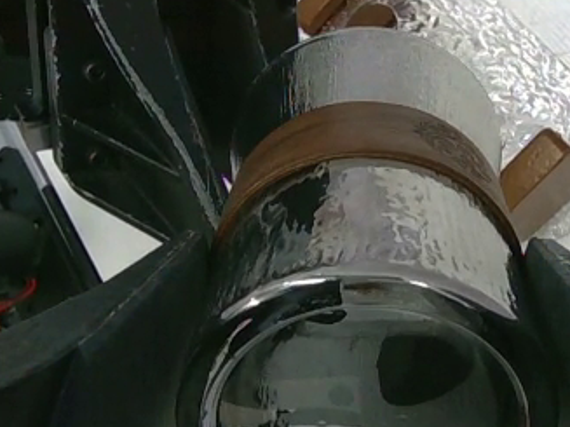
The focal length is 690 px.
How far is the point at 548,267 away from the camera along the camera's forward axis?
118 mm

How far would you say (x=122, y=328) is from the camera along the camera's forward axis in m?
0.099

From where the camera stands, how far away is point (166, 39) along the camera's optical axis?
0.620 feet

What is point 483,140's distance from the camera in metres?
0.154

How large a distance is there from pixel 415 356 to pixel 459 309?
1.1 cm

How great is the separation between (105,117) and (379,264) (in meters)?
0.138

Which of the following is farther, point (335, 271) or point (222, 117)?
point (222, 117)

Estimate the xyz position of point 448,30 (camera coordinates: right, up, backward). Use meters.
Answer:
(0.111, 0.125, -0.451)

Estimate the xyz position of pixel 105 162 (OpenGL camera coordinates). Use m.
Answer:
(-0.055, 0.016, -0.221)

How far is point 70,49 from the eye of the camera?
20.0cm

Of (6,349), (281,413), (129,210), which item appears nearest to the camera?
(6,349)

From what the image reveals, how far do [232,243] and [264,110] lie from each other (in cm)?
5.7

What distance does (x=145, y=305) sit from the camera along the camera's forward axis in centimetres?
10.7

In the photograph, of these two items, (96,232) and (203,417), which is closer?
(203,417)

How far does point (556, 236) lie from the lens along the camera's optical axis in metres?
0.399

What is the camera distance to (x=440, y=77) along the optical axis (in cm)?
16.3

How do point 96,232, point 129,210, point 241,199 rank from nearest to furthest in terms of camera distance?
point 241,199
point 129,210
point 96,232

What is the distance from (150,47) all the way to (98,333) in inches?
4.34

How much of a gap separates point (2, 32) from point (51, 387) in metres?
0.179

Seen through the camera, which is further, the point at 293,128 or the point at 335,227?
the point at 293,128

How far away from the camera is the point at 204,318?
0.109 m

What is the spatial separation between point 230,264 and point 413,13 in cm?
35.1

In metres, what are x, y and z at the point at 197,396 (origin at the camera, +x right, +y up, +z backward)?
(-0.013, -0.028, -0.109)
